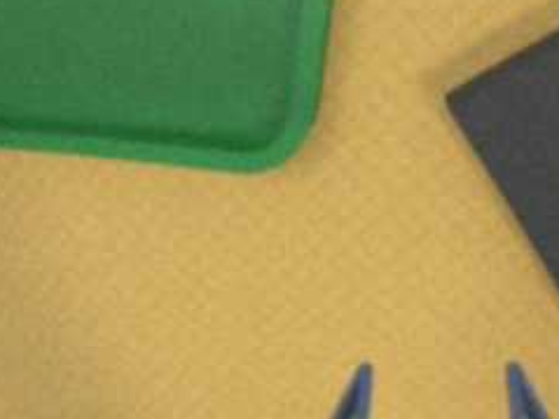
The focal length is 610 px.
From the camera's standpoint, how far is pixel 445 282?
0.24 metres

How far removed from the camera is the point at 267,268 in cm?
25.4

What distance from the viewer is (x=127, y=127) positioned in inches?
9.36

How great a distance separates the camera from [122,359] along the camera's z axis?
0.952 ft

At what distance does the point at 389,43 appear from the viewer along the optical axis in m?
0.21

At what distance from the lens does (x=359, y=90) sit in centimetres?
21.8

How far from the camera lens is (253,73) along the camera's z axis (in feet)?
0.72

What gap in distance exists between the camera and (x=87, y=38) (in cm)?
22.7

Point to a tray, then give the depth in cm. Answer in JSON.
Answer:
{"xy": [127, 5], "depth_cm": 22.0}
